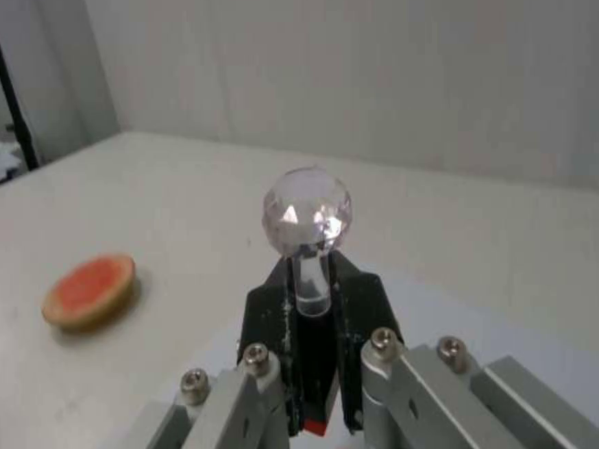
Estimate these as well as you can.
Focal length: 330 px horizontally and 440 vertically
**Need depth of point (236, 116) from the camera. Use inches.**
Approximately 19.5 inches.

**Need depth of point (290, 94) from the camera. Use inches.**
Approximately 17.0 inches.

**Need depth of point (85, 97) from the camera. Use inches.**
Approximately 29.1 inches.

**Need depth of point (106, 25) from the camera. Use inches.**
Approximately 23.3 inches.

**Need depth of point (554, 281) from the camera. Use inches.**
Approximately 9.0 inches.

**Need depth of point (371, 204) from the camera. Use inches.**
Approximately 13.0 inches.

